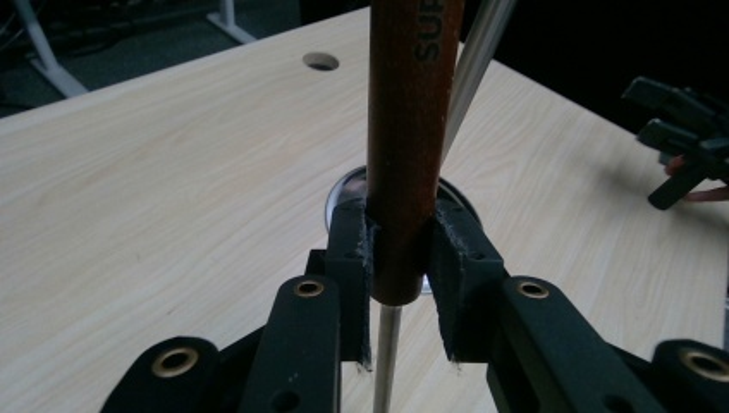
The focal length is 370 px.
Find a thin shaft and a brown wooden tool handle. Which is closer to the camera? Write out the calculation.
Thin shaft: at (391, 314), depth ≈ 12.6 cm
Brown wooden tool handle: at (416, 24), depth ≈ 6.9 cm
Compare the depths: 6.9 < 12.6
Closer: brown wooden tool handle
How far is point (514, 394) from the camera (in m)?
0.068
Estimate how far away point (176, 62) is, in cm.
165.2
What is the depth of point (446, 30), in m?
0.071
